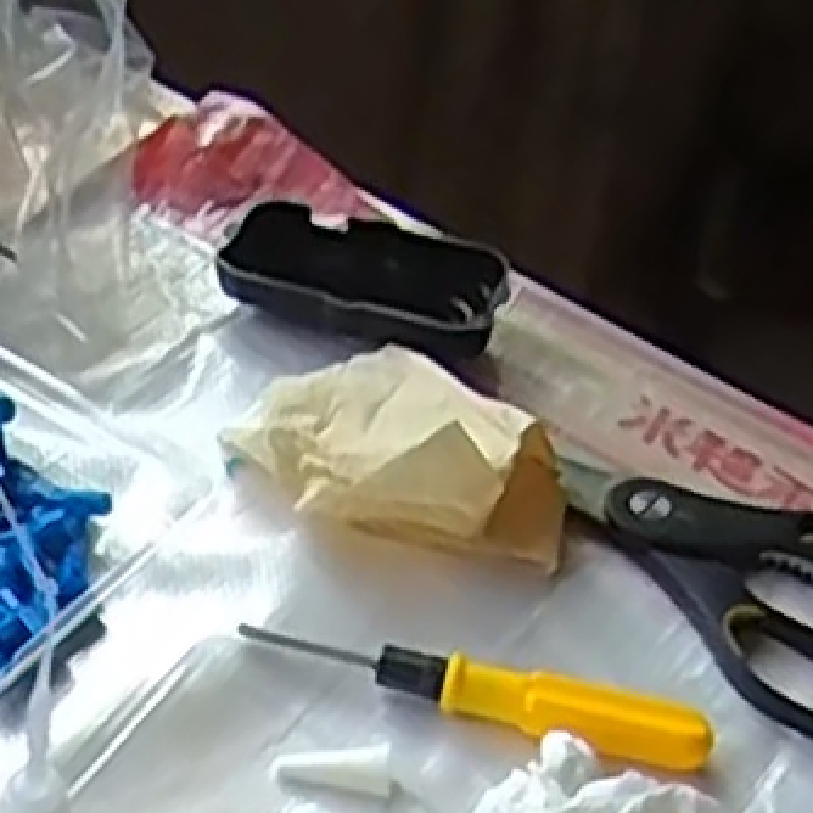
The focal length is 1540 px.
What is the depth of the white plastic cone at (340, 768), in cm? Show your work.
Opposite edges: (273, 779), (392, 768)
True size across the line of sight ≈ 3.5 cm
Size in pixels = √((392 − 273)² + (779 − 768)²) = 120 px
Depth = focal length × true size / size in pixels = 1540 × 3.5 / 120 = 44.9 cm
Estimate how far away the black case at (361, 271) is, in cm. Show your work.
Opposite edges: (217, 251), (495, 320)
True size across the line of sight ≈ 11.2 cm
Size in pixels = √((495 − 217)² + (320 − 251)²) = 286 px
Depth = focal length × true size / size in pixels = 1540 × 11.2 / 286 = 60.3 cm
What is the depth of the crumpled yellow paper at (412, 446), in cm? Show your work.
Opposite edges: (220, 435), (564, 521)
True size across the line of sight ≈ 12.1 cm
Size in pixels = √((564 − 220)² + (521 − 435)²) = 355 px
Depth = focal length × true size / size in pixels = 1540 × 12.1 / 355 = 52.5 cm
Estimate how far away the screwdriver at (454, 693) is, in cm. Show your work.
Opposite edges: (237, 632), (714, 745)
True size across the line of sight ≈ 14.9 cm
Size in pixels = √((714 − 237)² + (745 − 632)²) = 490 px
Depth = focal length × true size / size in pixels = 1540 × 14.9 / 490 = 46.8 cm
